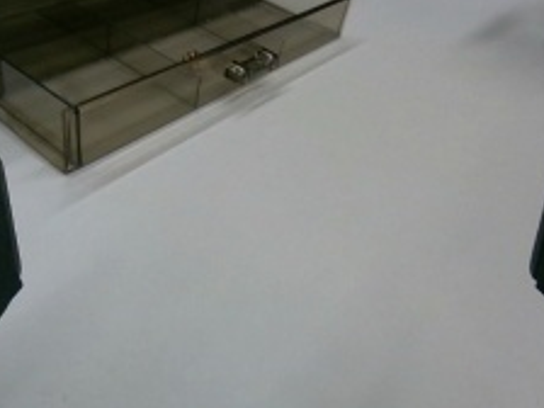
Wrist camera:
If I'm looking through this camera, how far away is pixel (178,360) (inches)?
6.2 inches
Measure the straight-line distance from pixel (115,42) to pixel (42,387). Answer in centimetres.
20.5 centimetres
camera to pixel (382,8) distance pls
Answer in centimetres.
42.7 centimetres
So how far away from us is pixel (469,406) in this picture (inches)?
6.4 inches
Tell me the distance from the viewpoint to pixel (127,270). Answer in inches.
7.2 inches
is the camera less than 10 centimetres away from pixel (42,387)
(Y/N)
N
